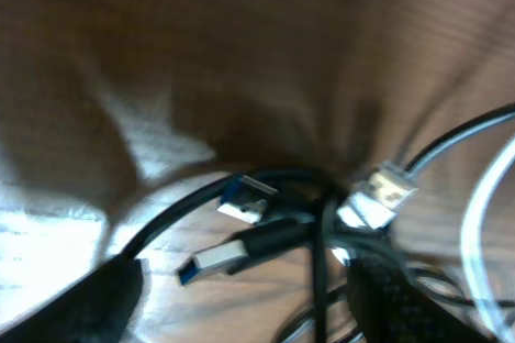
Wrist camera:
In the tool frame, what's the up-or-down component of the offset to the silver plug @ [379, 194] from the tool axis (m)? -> 0.013 metres up
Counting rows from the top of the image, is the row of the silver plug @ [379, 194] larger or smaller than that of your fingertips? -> smaller
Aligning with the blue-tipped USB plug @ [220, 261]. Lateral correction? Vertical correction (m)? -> 0.006 metres left, 0.001 metres up
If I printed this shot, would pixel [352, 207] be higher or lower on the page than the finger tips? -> higher
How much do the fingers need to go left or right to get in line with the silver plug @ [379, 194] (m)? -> 0.041 metres right
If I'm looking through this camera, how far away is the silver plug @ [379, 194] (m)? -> 0.106 metres
